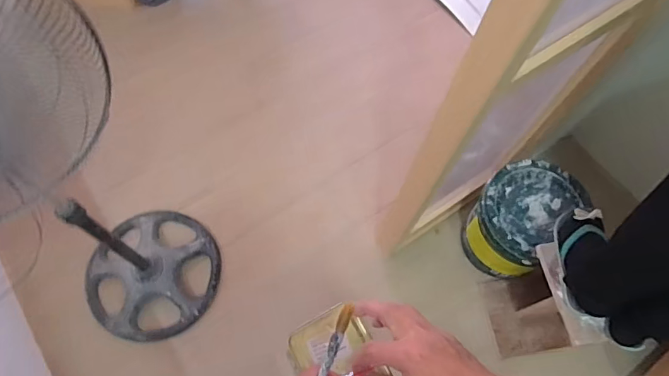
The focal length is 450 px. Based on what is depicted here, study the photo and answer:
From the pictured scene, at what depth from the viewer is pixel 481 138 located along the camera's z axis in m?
1.343

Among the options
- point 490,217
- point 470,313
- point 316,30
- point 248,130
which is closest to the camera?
point 490,217

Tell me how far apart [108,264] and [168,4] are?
105.5cm

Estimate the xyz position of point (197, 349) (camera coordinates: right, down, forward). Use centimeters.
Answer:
(-40.6, 48.1, 132.7)

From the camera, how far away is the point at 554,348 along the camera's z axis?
1.303 meters

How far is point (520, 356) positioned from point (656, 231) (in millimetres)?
568

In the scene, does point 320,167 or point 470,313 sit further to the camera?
point 320,167

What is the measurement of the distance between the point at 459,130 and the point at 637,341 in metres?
0.627

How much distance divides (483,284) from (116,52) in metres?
1.532

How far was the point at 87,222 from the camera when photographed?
97.4cm

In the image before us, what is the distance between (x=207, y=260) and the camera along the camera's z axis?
4.597 ft

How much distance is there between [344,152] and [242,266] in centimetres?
51.8

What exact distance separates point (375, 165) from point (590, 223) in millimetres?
689

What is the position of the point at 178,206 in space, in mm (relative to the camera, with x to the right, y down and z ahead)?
(-509, 61, 1453)

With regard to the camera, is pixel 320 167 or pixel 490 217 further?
pixel 320 167

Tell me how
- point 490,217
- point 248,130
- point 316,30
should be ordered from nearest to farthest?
1. point 490,217
2. point 248,130
3. point 316,30

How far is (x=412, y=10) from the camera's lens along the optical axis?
1.793 meters

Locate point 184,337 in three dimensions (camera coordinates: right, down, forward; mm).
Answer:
(-447, 445, 1330)

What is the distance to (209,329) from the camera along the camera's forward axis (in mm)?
1347

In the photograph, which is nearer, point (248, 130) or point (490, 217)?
point (490, 217)

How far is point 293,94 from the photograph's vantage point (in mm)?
1567

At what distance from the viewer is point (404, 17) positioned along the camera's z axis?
1779mm

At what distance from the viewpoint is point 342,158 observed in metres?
1.557
